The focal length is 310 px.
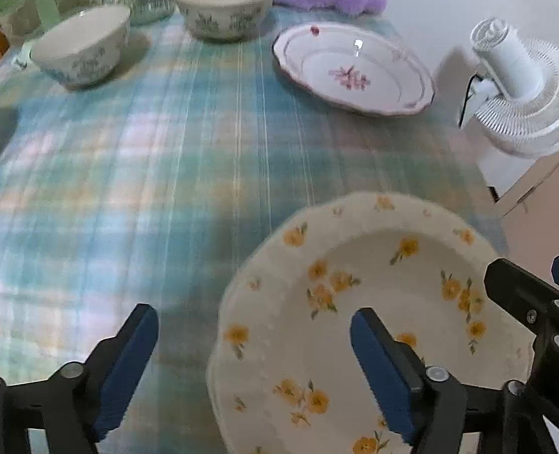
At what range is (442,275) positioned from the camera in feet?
0.608

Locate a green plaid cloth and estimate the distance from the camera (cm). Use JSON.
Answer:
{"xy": [129, 156], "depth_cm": 23.7}

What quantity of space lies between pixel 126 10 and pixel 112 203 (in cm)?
22.7

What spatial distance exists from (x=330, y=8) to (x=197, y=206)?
415 mm

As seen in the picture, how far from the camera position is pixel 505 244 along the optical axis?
0.232 meters

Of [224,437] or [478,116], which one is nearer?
[224,437]

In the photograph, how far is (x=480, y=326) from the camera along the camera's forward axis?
6.66 inches

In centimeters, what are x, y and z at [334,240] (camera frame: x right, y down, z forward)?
(3.1, 0.8, 17.2)

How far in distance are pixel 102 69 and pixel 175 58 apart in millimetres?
89

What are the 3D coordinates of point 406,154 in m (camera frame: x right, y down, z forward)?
(0.119, -0.066, 0.265)

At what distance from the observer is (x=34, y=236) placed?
194mm

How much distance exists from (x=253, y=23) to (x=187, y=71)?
97mm

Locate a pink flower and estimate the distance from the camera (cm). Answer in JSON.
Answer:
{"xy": [352, 74], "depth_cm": 30.8}

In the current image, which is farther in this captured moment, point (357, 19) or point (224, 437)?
point (357, 19)

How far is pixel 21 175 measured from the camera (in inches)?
8.62

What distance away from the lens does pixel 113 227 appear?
0.676 ft

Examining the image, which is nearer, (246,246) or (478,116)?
(246,246)

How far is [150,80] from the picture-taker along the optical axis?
28.6 cm

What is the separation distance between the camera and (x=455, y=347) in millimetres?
174
